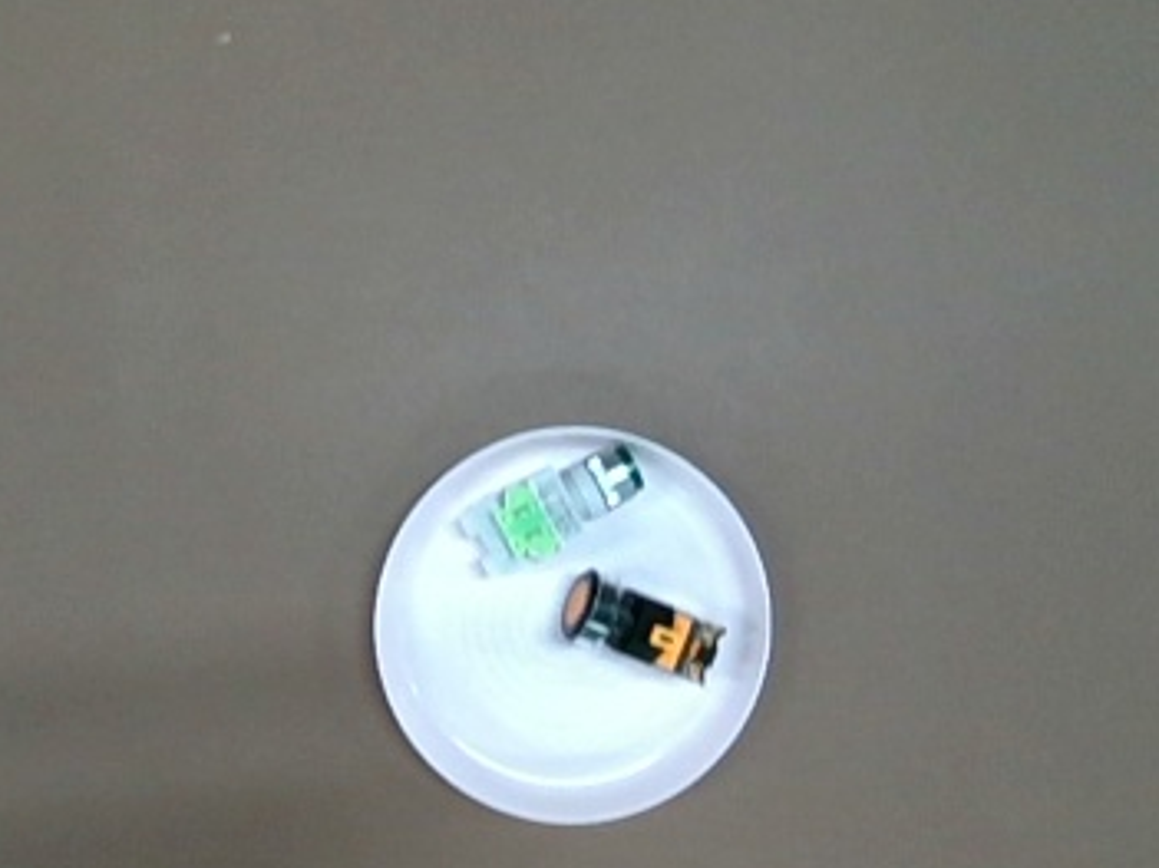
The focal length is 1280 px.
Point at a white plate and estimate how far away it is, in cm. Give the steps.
Position in the image: (559, 734)
Endpoints: (432, 765), (712, 485)
Span in the image = sqrt((712 - 432)^2 + (765 - 485)^2) = 396 px
Physical span: about 18.5 cm
Distance = focal length * physical span / span in the image = 1280 * 18.5 / 396 = 59.8 cm
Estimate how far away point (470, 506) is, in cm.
59.4
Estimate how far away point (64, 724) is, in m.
0.61
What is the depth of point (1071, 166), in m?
0.60
